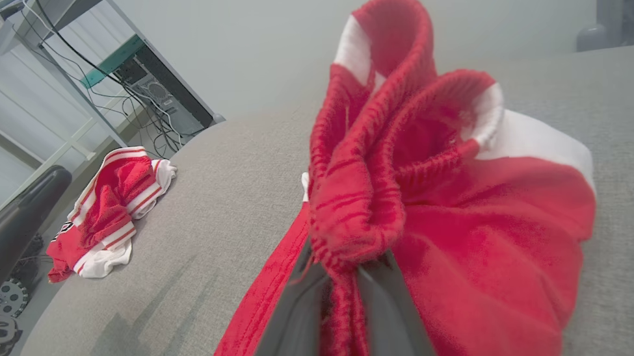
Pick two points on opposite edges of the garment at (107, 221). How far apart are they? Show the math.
Physical size: about 17.4 cm
Edges: (76, 272), (148, 157)
Size in the image = sqrt((148 - 76)^2 + (272 - 157)^2) = 136 px
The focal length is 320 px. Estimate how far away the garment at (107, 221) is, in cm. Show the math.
Depth = focal length * physical size / size in the image = 320 * 17.4 / 136 = 40.9 cm
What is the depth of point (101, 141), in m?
2.279
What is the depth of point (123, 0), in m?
0.771
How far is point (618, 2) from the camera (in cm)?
43.1
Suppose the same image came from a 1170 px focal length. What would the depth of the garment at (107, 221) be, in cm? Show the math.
Depth = focal length * physical size / size in the image = 1170 * 17.4 / 136 = 149.7 cm
